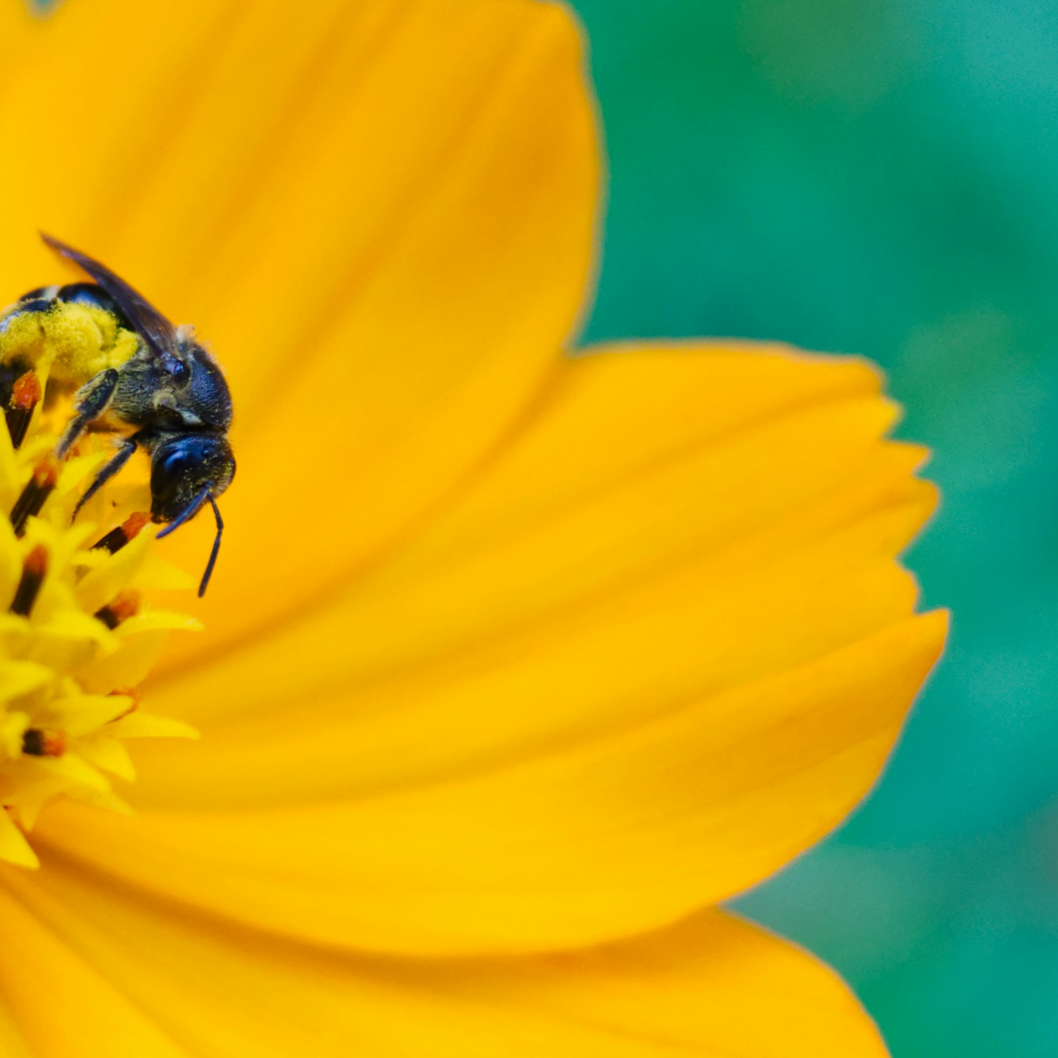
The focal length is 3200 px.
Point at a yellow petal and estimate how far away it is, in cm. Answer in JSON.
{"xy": [547, 824], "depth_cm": 8.0}
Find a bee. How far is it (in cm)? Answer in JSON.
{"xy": [115, 387], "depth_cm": 8.0}
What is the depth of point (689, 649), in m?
0.081
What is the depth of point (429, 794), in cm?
8.2
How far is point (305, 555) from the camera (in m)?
0.083
